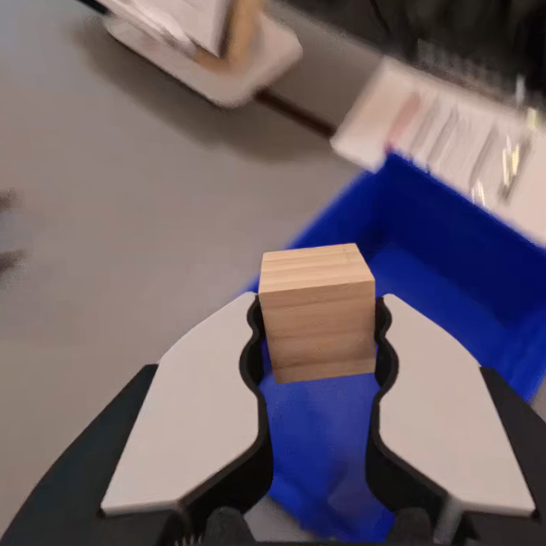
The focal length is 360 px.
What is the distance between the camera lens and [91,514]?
6.0cm

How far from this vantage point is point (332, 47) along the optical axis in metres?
0.556

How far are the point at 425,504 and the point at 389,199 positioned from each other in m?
0.347

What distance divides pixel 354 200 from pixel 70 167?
0.336 m

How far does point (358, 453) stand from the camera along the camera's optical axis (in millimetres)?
310

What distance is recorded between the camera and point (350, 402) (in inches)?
13.03

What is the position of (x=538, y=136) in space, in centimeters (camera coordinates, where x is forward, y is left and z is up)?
(46.7, -35.7, 18.0)

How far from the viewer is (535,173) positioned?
1.447 feet

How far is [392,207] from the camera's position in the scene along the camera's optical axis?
1.231ft

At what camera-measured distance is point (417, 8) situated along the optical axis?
175.5 centimetres

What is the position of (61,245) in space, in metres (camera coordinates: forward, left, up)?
(0.425, 0.217, 0.024)

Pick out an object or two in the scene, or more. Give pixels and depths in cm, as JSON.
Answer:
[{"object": "open blue bin", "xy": [448, 280], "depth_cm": 38.1}, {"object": "plain wooden cube", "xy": [317, 312], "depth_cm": 12.1}]

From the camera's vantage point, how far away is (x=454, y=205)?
12.58 inches

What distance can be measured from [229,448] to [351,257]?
0.288ft
